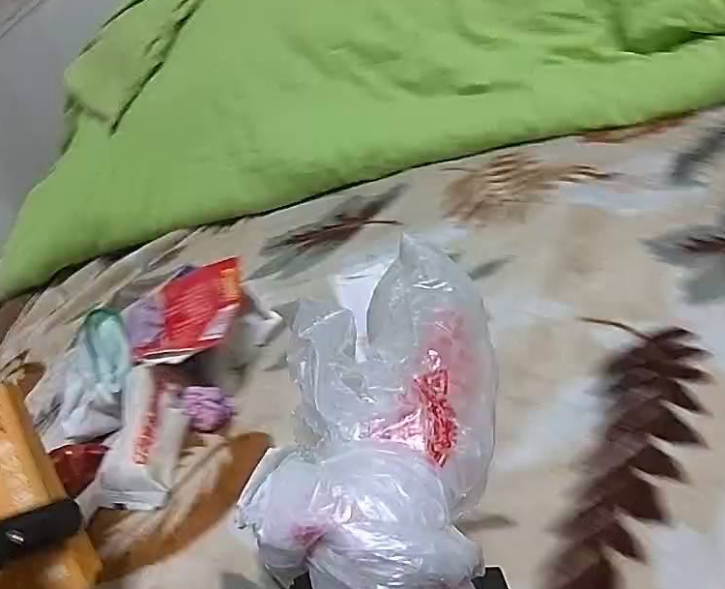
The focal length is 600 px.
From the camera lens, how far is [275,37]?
703mm

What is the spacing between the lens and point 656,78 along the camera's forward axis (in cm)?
52.0

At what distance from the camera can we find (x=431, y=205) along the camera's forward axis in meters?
0.52

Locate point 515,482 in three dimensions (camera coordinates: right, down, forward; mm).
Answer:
(67, 80, 242)

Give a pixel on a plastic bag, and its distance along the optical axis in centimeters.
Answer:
[386, 457], 11.2 centimeters

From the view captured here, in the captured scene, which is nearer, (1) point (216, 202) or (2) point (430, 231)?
(2) point (430, 231)

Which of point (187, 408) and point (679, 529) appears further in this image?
point (187, 408)

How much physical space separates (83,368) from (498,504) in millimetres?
325

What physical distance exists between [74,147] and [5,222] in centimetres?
61.8

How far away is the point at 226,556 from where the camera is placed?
269 mm

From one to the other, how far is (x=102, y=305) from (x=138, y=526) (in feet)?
1.26

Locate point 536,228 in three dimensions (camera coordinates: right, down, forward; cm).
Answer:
(12.1, -4.9, 40.5)

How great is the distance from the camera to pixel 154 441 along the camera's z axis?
0.35 meters

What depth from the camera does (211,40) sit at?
724 mm

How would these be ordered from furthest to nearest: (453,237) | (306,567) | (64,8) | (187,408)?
1. (64,8)
2. (453,237)
3. (187,408)
4. (306,567)

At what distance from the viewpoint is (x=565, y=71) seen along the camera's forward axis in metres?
0.58

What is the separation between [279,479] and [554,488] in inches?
6.40

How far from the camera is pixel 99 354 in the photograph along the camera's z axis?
1.299 feet
